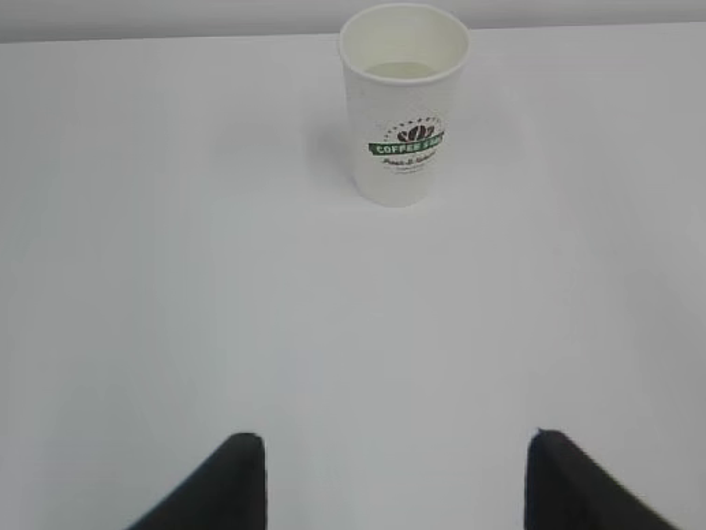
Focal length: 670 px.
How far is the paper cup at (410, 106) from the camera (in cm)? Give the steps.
Real size ≈ 7.1 cm
Edges: (345, 89), (448, 116)
Apparent size = √((448 − 345)² + (116 − 89)²) = 106 px
Distance = focal length × real size ÷ apparent size = 670 × 7.1 ÷ 106 = 44.9 cm
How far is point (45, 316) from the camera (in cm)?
42.2
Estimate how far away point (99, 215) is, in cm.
47.7
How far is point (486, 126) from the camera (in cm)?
57.0
